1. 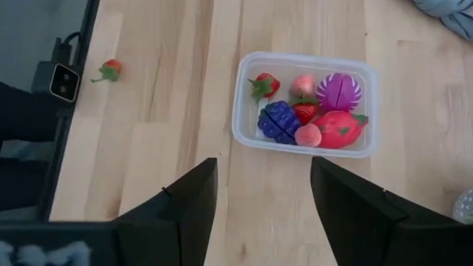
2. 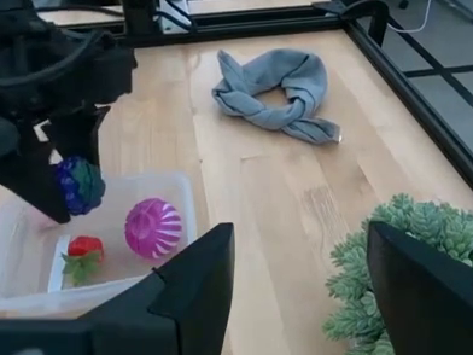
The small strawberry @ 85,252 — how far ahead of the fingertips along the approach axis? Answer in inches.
7.9 inches

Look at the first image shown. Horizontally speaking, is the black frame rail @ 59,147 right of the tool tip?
No

